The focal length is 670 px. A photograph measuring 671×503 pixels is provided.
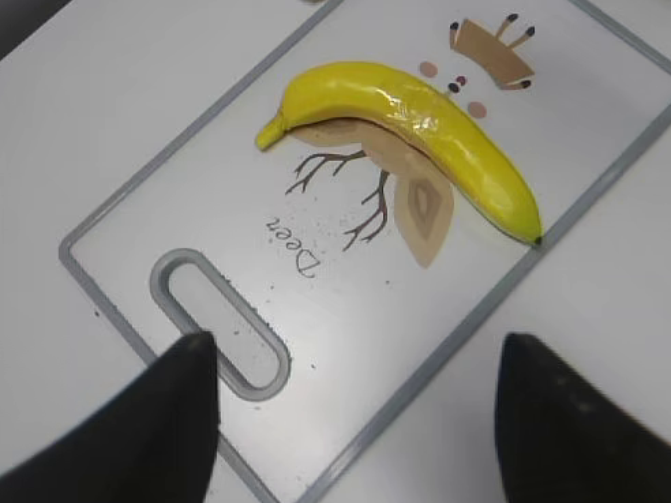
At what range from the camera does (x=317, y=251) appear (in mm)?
420

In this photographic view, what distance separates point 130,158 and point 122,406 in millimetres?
387

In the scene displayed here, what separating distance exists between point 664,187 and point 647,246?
1.56 inches

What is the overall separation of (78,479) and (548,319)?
36.2 cm

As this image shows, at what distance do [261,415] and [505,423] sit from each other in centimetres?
30.7

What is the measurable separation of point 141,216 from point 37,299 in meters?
0.084

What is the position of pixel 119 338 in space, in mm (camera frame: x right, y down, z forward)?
(-135, 54, 428)

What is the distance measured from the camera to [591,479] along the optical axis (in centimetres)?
7.9

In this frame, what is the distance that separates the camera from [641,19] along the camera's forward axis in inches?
17.17

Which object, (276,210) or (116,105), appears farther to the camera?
(116,105)

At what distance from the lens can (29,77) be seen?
18.78 inches

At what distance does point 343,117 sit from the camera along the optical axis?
437 millimetres

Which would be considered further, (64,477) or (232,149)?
(232,149)

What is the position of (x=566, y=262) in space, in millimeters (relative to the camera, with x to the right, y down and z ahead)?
(141, 6, 408)

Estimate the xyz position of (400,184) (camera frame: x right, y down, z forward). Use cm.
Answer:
(4.1, -4.3, 42.3)

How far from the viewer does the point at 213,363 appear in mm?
112

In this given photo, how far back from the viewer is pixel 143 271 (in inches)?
16.96

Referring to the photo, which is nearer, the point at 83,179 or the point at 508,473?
the point at 508,473

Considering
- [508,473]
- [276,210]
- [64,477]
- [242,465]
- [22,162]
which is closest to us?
[64,477]

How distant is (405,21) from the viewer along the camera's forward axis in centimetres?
44.9

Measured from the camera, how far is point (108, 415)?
9.1 cm

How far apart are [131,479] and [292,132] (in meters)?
0.375

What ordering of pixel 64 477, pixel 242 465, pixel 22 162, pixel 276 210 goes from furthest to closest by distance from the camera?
pixel 22 162 → pixel 276 210 → pixel 242 465 → pixel 64 477
